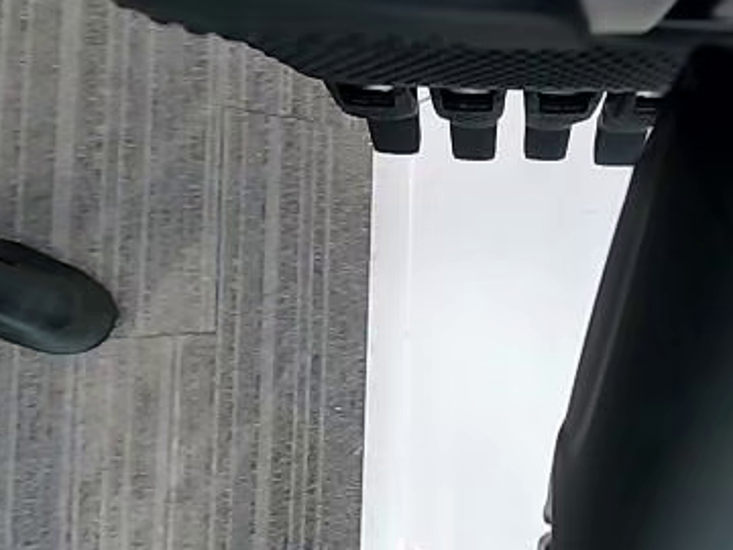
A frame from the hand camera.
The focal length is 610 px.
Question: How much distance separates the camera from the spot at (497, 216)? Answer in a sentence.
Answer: The depth of the spot at (497, 216) is 18.6 inches.

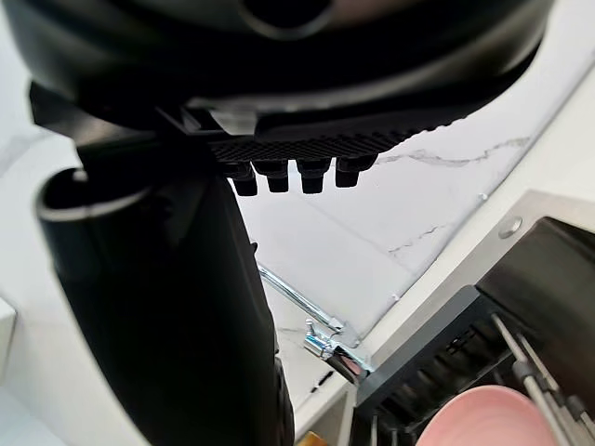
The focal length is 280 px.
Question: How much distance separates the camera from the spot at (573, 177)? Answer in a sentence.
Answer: The depth of the spot at (573, 177) is 13.0 inches.

